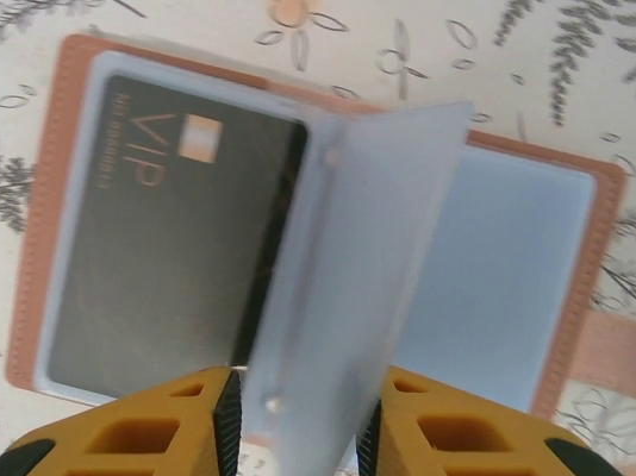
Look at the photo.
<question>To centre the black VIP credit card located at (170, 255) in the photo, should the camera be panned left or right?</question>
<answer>Left.</answer>
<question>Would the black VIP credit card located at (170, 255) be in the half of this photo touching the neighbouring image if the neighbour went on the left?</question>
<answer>Yes.</answer>
